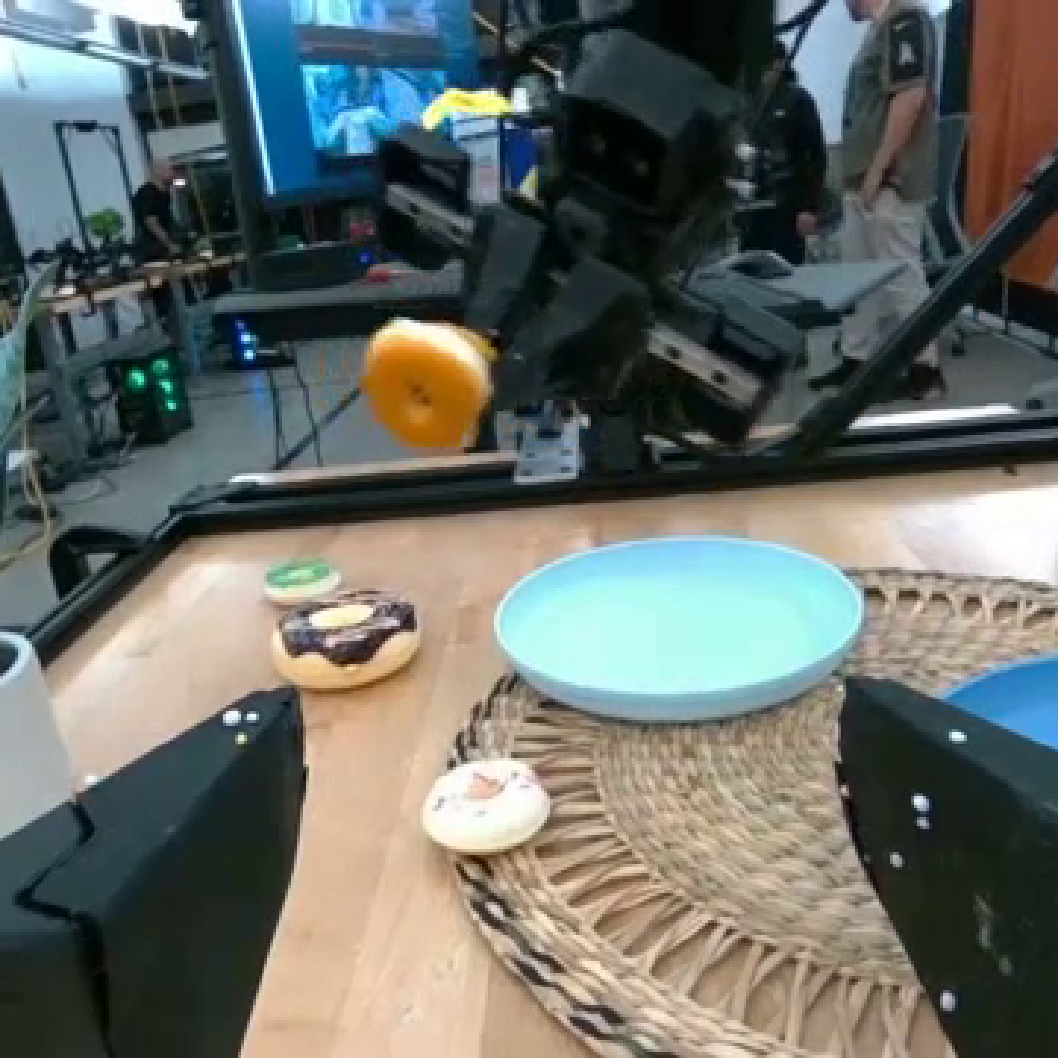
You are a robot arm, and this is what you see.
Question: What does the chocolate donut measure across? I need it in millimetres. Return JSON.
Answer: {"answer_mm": 81}

